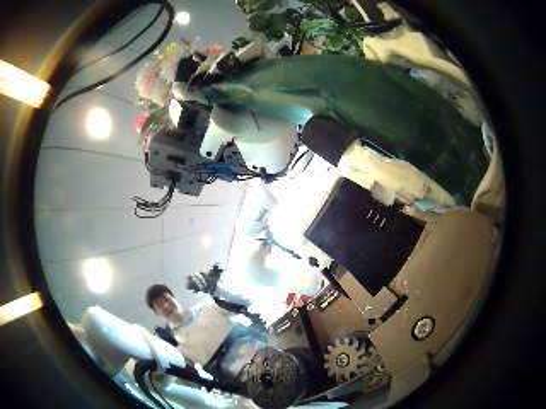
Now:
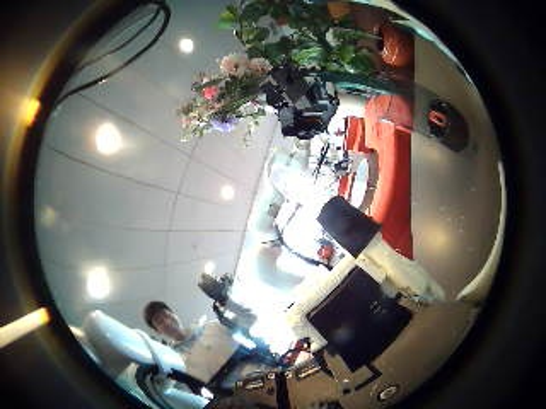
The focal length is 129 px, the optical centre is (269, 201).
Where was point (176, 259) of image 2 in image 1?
[172, 238]
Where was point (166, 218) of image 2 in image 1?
[160, 197]
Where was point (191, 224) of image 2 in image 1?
[186, 201]
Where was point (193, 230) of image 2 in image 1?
[188, 207]
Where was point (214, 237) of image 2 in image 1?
[209, 213]
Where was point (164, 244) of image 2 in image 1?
[160, 223]
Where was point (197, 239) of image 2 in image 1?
[192, 216]
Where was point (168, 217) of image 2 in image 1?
[162, 195]
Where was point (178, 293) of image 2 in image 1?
[176, 271]
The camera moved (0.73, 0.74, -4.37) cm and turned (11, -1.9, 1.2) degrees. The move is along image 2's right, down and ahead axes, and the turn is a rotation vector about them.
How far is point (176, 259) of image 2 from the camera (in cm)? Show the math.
In image 1: (172, 238)
Lens distortion: too large to triangulate
Depth ≈ 173.5 cm
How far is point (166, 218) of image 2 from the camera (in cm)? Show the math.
In image 1: (160, 197)
Lens distortion: too large to triangulate
Depth ≈ 155.6 cm
